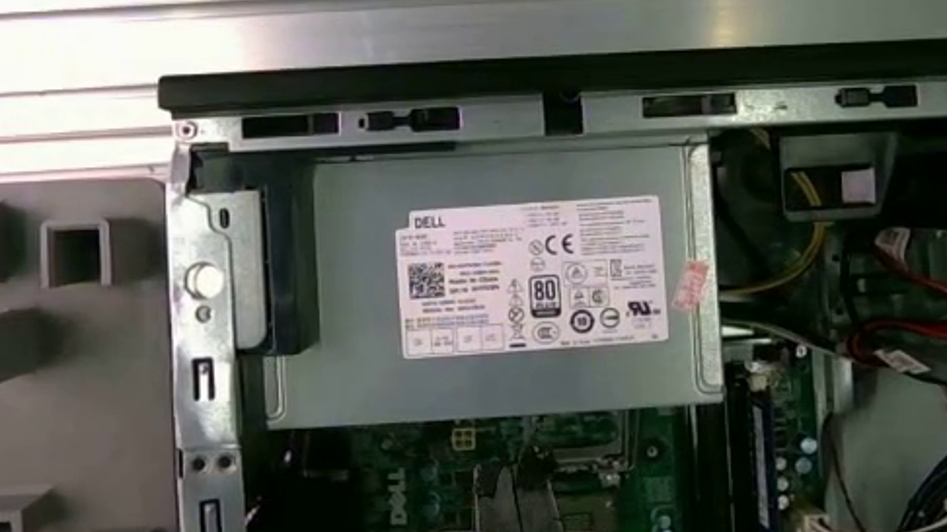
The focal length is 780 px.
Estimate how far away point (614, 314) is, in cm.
22.5
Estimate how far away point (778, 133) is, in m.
0.228
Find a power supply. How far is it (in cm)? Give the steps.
Pixel: (497, 283)
Endpoints: (318, 291), (708, 268)
Span in the image = √((708 − 318)² + (291 − 268)²) = 391 px
Physical span ≈ 11.3 cm
Distance = focal length × physical span ÷ span in the image = 780 × 11.3 ÷ 391 = 22.5 cm
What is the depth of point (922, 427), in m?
0.376
